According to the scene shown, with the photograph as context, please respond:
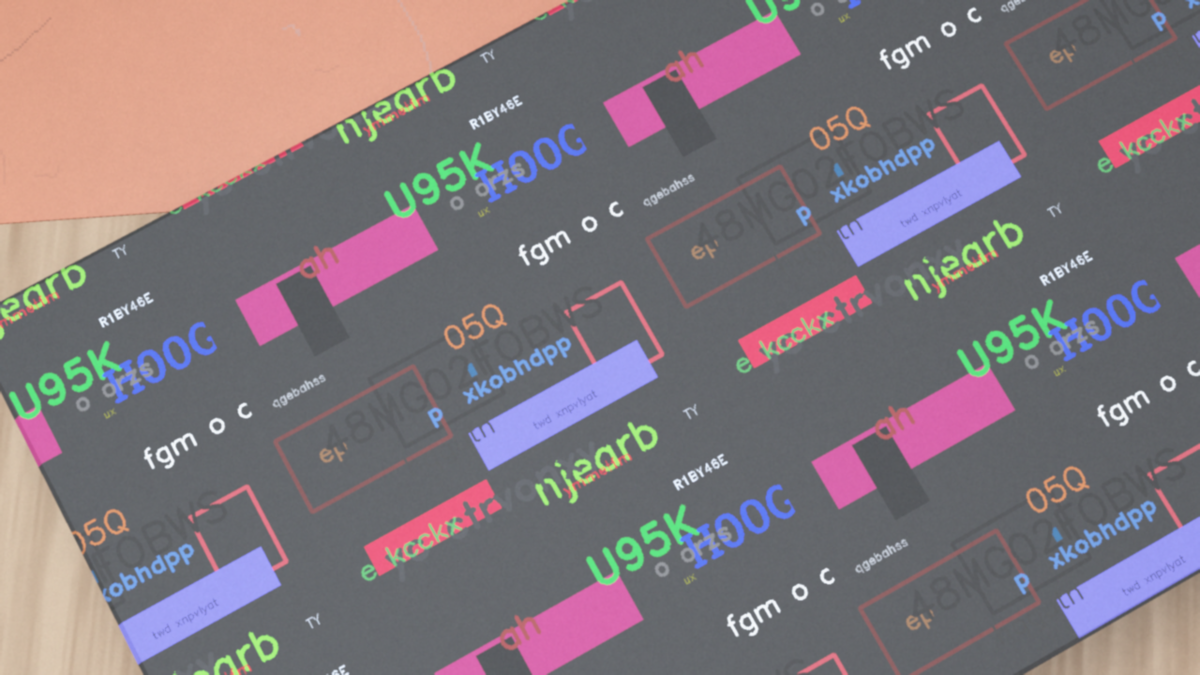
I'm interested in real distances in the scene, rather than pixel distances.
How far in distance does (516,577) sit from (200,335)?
5.7 cm

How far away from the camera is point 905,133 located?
0.283 m

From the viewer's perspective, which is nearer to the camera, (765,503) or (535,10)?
(765,503)

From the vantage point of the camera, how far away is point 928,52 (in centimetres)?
28.5

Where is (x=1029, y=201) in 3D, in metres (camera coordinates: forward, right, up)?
(0.281, 0.062, 0.020)

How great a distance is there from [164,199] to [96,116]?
1.9cm

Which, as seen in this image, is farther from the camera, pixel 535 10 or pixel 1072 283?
pixel 535 10

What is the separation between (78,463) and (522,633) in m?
0.068

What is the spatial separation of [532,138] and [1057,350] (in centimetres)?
8.2

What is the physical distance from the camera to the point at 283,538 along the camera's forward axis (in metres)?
0.272

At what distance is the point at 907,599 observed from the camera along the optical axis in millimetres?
270

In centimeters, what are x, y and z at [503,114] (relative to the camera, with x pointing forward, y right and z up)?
(28.4, -1.4, 3.3)

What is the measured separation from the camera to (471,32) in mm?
338

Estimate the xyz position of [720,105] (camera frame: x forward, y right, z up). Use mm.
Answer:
(284, 18, 34)

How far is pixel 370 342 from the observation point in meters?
0.277

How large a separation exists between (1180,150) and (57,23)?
19.0cm

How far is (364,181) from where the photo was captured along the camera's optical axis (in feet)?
0.925

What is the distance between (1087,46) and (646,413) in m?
0.085

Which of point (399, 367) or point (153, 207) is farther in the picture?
point (153, 207)

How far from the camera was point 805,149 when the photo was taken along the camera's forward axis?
282 mm

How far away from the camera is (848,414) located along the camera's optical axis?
275mm
